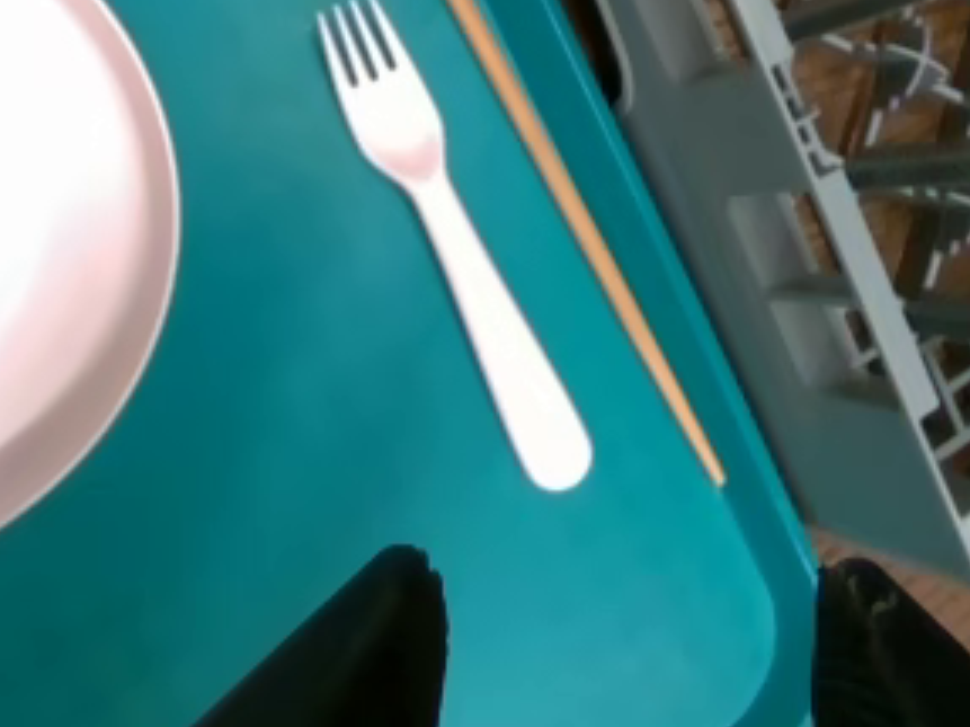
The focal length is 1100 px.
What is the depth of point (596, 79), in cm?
34.1
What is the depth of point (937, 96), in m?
0.376
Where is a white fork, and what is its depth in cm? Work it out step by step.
Position in the image: (393, 113)
Edges: (339, 9), (574, 480)
Span in the image = √((574 − 339)² + (480 − 9)²) = 526 px
Actual span ≈ 15.8 cm
Distance = focal length × actual span ÷ span in the image = 1100 × 15.8 ÷ 526 = 33.0 cm
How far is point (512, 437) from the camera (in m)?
0.333
